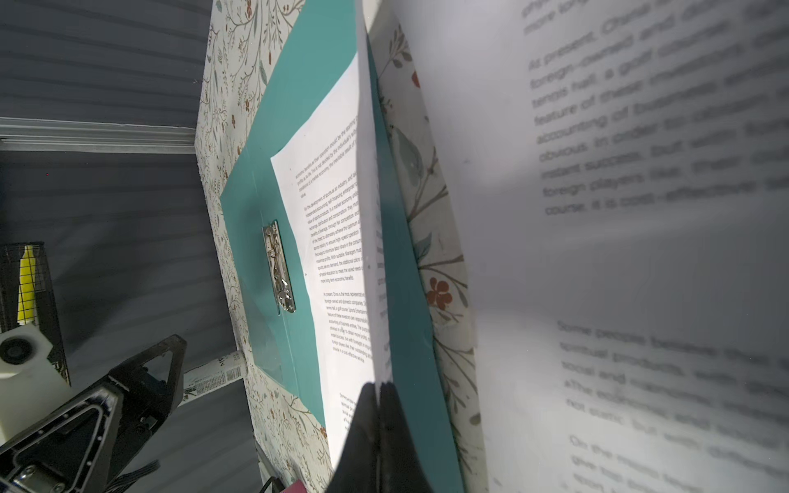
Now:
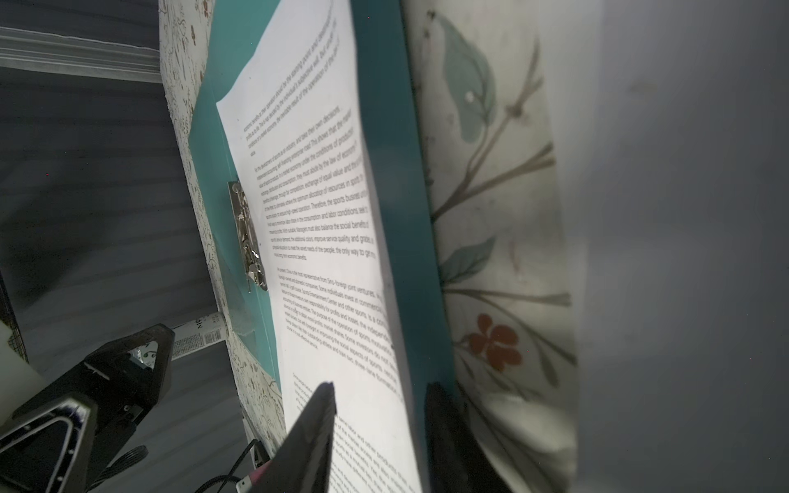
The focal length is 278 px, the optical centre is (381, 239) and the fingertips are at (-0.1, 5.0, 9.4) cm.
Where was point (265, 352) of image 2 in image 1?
[289, 372]
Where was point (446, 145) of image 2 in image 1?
[405, 188]
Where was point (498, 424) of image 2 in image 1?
[447, 345]
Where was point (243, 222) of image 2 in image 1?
[275, 258]
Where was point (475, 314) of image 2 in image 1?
[428, 278]
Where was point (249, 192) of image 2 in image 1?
[295, 229]
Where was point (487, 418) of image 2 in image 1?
[442, 343]
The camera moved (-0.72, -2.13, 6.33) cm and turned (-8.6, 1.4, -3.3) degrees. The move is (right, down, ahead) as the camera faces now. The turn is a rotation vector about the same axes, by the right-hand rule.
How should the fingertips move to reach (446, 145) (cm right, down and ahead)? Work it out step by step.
In image 1: (405, 188)
Lens distortion: small
With the camera's turn undone = (405, 188) rotated by (8.6, -1.4, 3.3) degrees = (403, 145)
Parallax in x = 403 - 446 = -43 px
Pixels from centre = 403 - 381 = 22 px
Depth = (focal length * move right - pixels from centre * move ahead) / parallax = (278 * (-0.72) - 22 * 6.33) / (-43) = (-200.16 - 139.26) / (-43) = -339.42 / (-43) = 7.9 cm
Right of the camera ≈ 1.9 cm
Down from the camera ≈ -2.5 cm
Offset = (right, down, depth) - fingertips = (1.9, -2.5, 7.9) - (-0.1, 5.0, 9.4) = (2.0, -7.5, -1.5) cm
Between the fingers? no
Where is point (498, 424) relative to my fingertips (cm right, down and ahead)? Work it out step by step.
In image 1: (447, 345)
Lens distortion: small
With the camera's turn undone = (447, 345) rotated by (8.6, -1.4, 3.3) degrees = (432, 302)
Parallax in y = 302 - 424 = -122 px
Pixels from centre = 302 - 239 = 63 px
Depth = (focal length * move down - pixels from centre * move ahead) / parallax = (278 * (-2.13) - 63 * 6.33) / (-122) = (-592.14 - 398.79) / (-122) = -990.93 / (-122) = 8.1 cm
Right of the camera ≈ 3.5 cm
Down from the camera ≈ 5.1 cm
Offset = (right, down, depth) - fingertips = (3.5, 5.1, 8.1) - (-0.1, 5.0, 9.4) = (3.6, 0.1, -1.3) cm
Between the fingers? maybe
